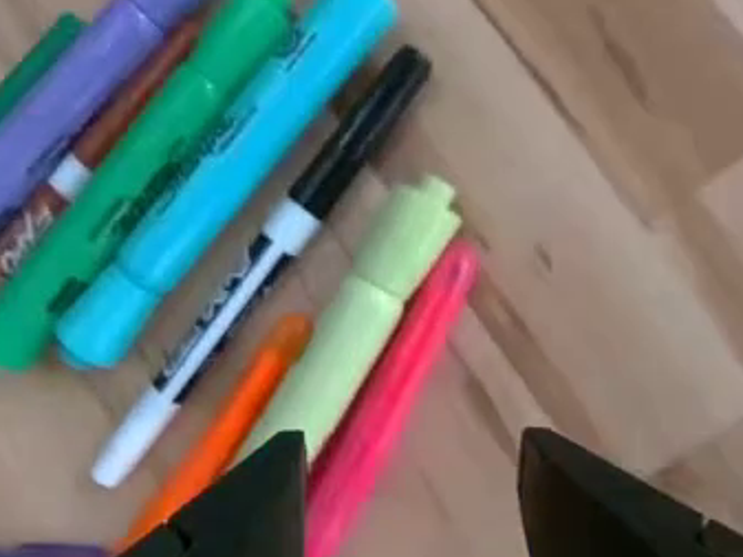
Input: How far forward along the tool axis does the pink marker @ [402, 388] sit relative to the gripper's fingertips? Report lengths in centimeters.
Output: 6.2
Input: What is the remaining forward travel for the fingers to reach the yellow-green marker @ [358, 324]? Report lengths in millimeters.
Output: 64
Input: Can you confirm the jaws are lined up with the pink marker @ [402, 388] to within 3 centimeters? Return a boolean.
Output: True
